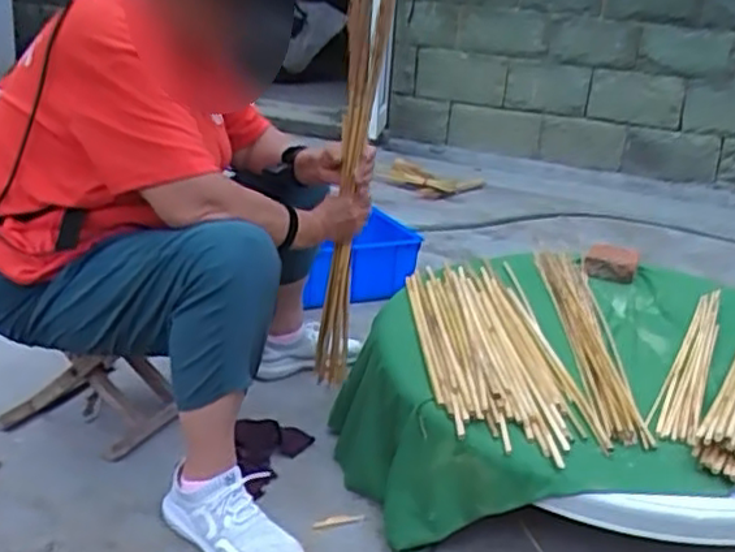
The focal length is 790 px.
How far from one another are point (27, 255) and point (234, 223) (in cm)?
33.2

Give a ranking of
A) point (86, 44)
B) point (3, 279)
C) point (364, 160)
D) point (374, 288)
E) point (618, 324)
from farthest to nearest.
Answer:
1. point (374, 288)
2. point (618, 324)
3. point (364, 160)
4. point (3, 279)
5. point (86, 44)

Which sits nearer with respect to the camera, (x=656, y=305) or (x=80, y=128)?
(x=80, y=128)

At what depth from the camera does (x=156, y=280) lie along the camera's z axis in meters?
1.13

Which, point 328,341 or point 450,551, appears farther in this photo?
point 328,341

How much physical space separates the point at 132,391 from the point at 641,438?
942mm

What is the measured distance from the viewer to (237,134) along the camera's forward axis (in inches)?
59.61

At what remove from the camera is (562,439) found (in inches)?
46.07

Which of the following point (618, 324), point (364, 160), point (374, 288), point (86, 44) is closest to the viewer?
point (86, 44)

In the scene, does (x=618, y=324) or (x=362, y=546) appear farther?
(x=618, y=324)

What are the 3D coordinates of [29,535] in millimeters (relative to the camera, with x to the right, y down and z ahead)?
(-506, 389, 1209)

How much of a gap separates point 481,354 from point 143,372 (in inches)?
25.45

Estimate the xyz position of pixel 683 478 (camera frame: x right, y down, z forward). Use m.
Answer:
(0.453, 0.290, 1.103)

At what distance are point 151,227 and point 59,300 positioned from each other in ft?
0.59

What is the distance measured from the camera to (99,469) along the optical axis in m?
1.36

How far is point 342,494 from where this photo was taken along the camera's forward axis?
1356mm

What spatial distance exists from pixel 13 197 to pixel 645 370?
43.22 inches

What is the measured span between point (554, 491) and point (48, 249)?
0.82m

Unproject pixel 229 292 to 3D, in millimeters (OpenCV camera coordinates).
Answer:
(-194, 23, 1121)

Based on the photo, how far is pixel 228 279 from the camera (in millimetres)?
1116

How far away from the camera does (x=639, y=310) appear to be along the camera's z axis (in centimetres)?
163.4

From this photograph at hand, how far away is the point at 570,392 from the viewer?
1.28m

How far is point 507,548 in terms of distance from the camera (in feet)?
4.05
